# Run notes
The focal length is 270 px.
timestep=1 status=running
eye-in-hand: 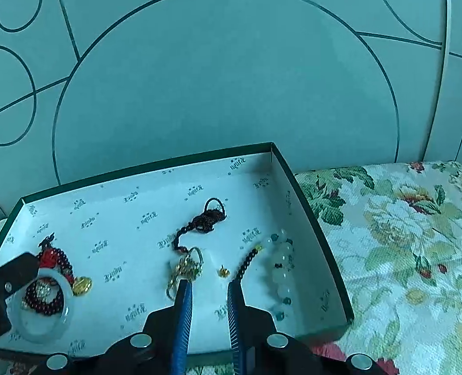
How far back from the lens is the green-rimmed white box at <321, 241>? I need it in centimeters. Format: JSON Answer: {"value_cm": 19.2}
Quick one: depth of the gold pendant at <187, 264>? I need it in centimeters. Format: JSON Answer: {"value_cm": 20.9}
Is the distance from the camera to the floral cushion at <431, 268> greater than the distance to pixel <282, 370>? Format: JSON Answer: {"value": true}
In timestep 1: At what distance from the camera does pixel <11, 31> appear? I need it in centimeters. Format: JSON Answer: {"value_cm": 20.3}
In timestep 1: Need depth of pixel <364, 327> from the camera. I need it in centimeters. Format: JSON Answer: {"value_cm": 16.2}
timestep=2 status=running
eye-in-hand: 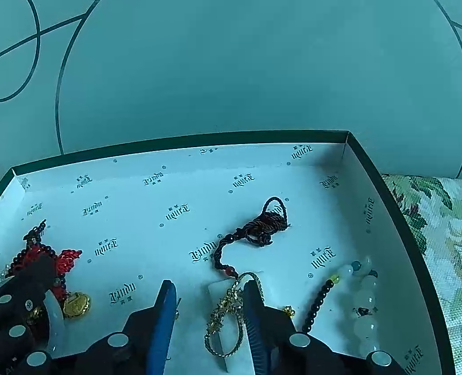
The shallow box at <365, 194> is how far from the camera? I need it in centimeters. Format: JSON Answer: {"value_cm": 18.8}
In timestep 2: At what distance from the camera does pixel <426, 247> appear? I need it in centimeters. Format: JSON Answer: {"value_cm": 16.7}
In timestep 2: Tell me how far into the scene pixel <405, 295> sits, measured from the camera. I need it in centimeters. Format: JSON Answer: {"value_cm": 12.5}
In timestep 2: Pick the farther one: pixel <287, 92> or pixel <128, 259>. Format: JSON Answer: {"value": "pixel <287, 92>"}
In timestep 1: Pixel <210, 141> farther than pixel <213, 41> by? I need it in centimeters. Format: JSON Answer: {"value_cm": 7.1}
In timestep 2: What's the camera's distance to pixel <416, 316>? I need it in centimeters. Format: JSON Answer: {"value_cm": 11.2}
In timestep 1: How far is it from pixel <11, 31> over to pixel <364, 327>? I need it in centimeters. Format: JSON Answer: {"value_cm": 45.7}
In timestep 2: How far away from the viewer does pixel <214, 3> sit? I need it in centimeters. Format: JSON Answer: {"value_cm": 18.0}
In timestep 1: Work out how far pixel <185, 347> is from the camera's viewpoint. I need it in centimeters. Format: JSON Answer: {"value_cm": 7.8}
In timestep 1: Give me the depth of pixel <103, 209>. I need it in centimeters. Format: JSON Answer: {"value_cm": 29.7}
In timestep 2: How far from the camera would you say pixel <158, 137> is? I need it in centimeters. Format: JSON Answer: {"value_cm": 26.3}
